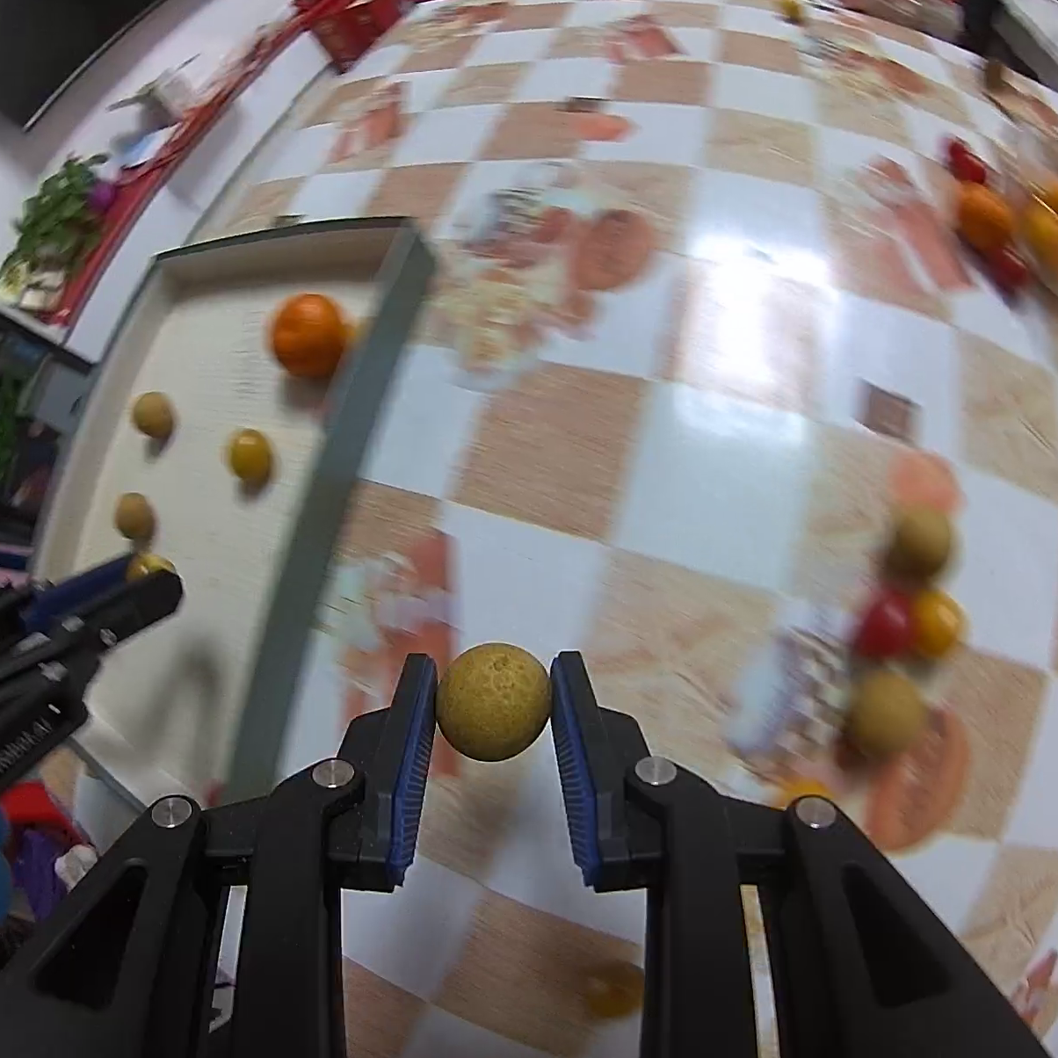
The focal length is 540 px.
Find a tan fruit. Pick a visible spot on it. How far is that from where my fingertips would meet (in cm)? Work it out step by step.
Where the fingertips would meet: pixel (494, 684), depth: about 12.9 cm
Tan fruit: pixel (493, 702), depth: about 10.5 cm
Ahead = object depth - fingertip depth = 10.5 - 12.9 = -2.4 cm
Right of the fingertips: about 0.0 cm
Down from the fingertips: about -0.3 cm
Straight-line distance = sqrt(ahead^2 + right^2 + down^2) = sqrt((-2.4)^2 + 0.0^2 + (-0.3)^2) = 2.4 cm
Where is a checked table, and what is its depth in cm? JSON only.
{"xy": [724, 428], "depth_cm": 18.1}
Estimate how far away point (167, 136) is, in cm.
109.0
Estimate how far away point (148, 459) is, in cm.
26.8
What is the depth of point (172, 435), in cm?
26.5
